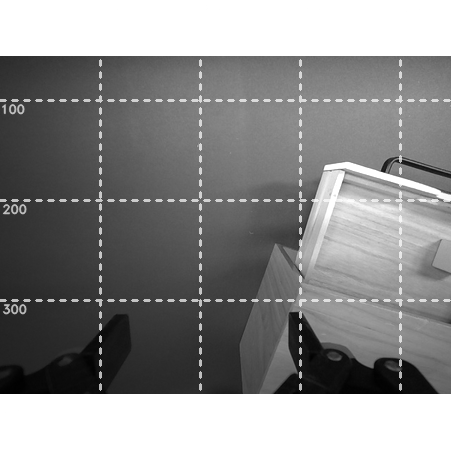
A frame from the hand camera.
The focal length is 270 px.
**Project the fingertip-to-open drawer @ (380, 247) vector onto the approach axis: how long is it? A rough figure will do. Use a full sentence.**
Along the tool axis, the open drawer @ (380, 247) sits beyond the tool tip by 11 inches.

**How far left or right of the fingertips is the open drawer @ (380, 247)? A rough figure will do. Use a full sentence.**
The sideways correction needed to align the end effector with the open drawer @ (380, 247) is 10 inches right.

